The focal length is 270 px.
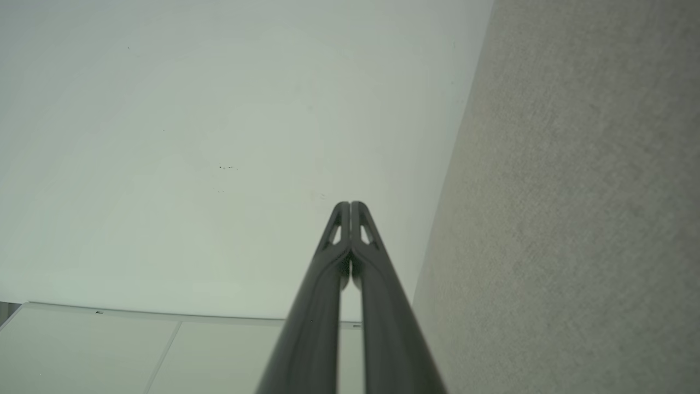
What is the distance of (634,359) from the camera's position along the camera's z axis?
12.3 cm

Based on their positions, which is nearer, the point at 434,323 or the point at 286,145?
the point at 434,323

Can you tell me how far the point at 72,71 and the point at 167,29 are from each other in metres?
0.209

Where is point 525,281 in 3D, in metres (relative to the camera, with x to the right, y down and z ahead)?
(0.137, 0.067, 0.201)

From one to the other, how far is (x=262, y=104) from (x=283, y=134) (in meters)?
0.062

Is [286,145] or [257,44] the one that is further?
[286,145]

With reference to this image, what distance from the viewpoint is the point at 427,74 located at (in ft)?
1.506

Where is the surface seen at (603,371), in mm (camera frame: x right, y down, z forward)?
(143, 100, 139)

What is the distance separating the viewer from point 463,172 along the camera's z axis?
0.318 m

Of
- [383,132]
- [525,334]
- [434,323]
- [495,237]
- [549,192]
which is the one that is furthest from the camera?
[383,132]

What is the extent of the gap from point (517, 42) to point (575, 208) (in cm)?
14.2

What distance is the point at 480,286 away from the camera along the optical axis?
0.877 feet

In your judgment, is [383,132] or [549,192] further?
[383,132]

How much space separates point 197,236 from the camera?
629 millimetres

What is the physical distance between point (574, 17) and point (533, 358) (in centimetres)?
23.4

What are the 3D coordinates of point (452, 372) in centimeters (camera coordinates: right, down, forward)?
(13.3, 22.8, 33.3)

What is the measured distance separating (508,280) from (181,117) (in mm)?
555

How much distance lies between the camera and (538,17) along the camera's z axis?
7.35 inches

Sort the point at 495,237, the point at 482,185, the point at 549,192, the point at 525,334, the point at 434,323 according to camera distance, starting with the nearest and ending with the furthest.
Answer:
1. the point at 549,192
2. the point at 525,334
3. the point at 495,237
4. the point at 482,185
5. the point at 434,323

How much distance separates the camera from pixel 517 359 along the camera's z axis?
0.690 ft

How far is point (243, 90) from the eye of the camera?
463 mm

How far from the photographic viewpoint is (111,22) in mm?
418

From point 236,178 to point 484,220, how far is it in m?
0.463
